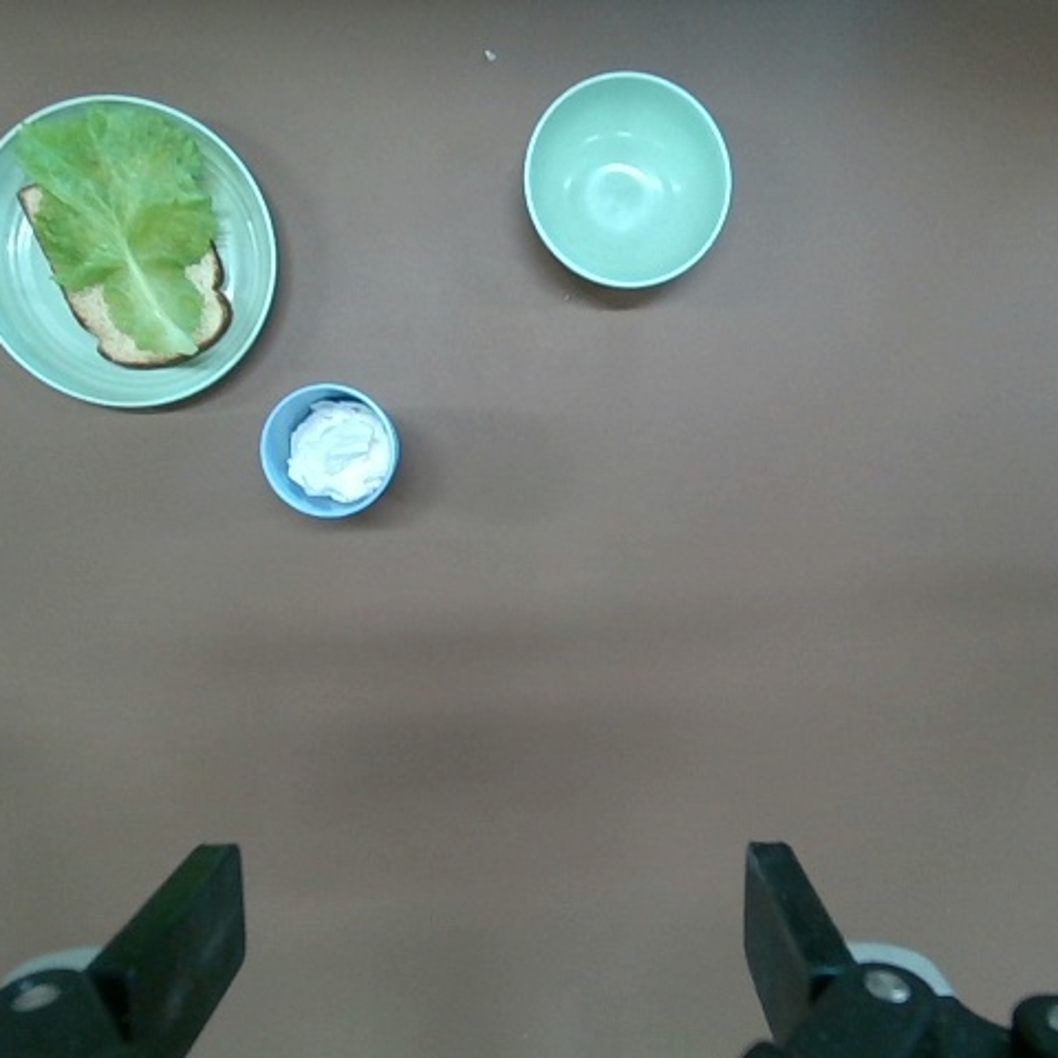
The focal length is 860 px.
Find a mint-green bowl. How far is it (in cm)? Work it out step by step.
Pixel: (627, 179)
Edges: (628, 71), (628, 287)
Size in the image = 287 − 71 = 216 px
True size ≈ 13.5 cm
Depth = focal length × true size / size in the image = 860 × 13.5 / 216 = 53.8 cm
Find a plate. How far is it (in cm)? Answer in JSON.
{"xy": [5, 309], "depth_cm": 56.2}
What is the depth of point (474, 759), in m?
0.643
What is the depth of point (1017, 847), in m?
0.684
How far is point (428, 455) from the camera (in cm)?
61.4
